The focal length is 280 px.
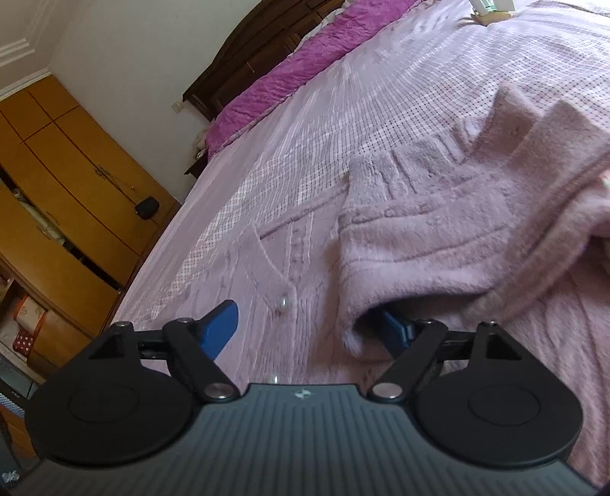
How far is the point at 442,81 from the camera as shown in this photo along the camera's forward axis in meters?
0.310

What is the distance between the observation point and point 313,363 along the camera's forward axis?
171 millimetres

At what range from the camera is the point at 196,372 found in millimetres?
62

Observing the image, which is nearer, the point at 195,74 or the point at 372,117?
the point at 372,117

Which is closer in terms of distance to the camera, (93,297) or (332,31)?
(332,31)

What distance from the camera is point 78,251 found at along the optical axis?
1.625 metres

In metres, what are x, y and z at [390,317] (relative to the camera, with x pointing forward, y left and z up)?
(0.116, -0.037, -0.034)

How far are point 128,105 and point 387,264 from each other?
2.758 m

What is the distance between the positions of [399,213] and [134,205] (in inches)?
102.49

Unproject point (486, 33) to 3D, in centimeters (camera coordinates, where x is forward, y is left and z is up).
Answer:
(33.5, -33.2, 37.7)

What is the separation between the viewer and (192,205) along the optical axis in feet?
3.271

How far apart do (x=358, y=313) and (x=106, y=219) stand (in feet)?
8.029

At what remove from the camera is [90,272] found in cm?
166.3

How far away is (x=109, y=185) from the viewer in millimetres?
2051

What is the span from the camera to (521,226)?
0.125 meters

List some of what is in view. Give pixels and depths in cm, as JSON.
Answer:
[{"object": "button placket", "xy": [283, 304], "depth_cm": 23.3}]

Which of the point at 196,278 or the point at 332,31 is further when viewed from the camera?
the point at 332,31

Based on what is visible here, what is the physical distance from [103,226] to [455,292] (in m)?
2.454
